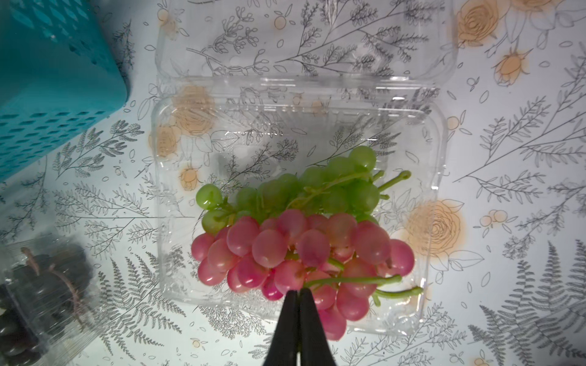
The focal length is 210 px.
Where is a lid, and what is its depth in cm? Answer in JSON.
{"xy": [229, 43], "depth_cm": 16.7}
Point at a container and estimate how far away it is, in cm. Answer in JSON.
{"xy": [271, 102], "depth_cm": 16.9}
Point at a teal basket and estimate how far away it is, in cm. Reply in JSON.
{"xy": [62, 83], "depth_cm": 12.7}
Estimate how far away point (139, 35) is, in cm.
17.5
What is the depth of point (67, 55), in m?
0.129
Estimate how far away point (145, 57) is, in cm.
17.7
